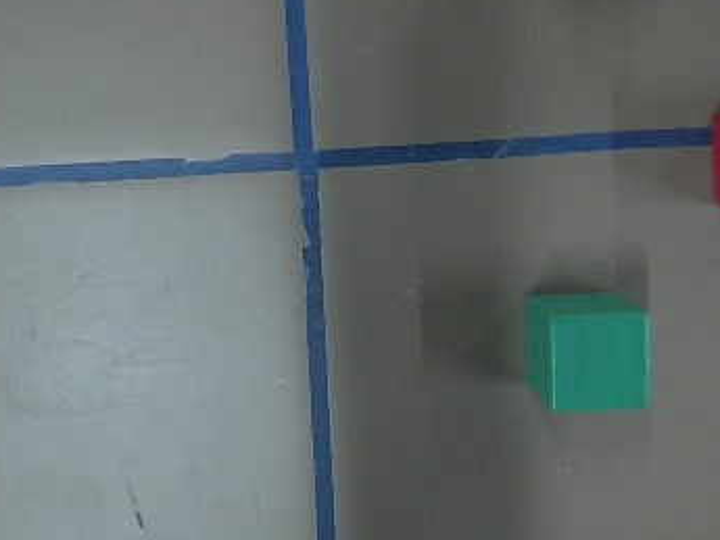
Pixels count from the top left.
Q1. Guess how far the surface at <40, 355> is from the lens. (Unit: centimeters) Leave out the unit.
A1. 50.8

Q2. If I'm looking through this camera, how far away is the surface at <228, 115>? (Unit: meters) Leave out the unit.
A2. 0.494

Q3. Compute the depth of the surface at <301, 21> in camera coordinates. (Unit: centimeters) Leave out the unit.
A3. 48.8

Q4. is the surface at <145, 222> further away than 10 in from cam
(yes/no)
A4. yes

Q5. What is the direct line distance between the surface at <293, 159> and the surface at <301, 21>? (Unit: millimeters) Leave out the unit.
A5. 70

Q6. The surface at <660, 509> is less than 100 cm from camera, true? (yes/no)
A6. yes

